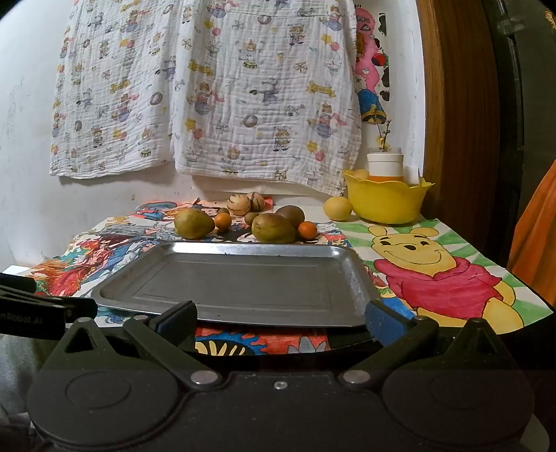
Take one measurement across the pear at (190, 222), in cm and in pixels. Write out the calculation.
True span ≈ 6.5 cm
Edge pixels: (177, 214), (208, 234)
Span in pixels = √((208 - 177)² + (234 - 214)²) = 37 px
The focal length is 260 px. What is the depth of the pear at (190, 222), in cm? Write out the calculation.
Depth = focal length × true span / span in pixels = 260 × 6.5 / 37 = 45.7 cm
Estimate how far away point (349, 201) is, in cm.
55.5
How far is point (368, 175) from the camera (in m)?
0.567
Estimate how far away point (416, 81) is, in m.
0.545
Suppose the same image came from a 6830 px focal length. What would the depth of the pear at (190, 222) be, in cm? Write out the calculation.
Depth = focal length × true span / span in pixels = 6830 × 6.5 / 37 = 1199.9 cm
